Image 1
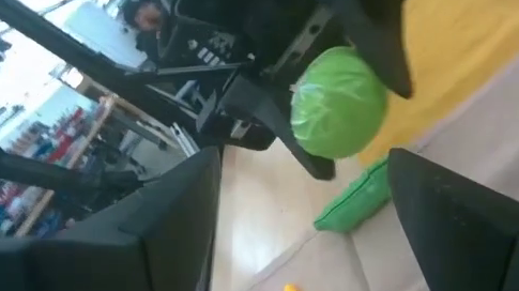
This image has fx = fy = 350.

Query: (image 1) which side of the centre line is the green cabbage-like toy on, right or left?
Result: right
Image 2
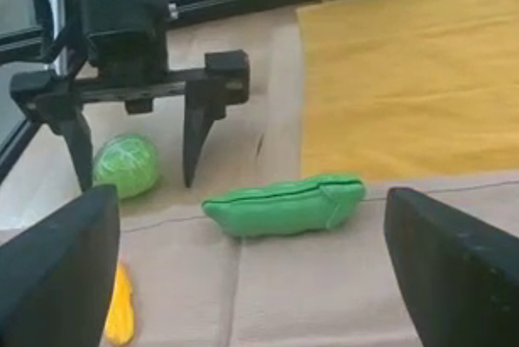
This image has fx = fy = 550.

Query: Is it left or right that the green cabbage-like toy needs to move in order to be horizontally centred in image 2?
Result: right
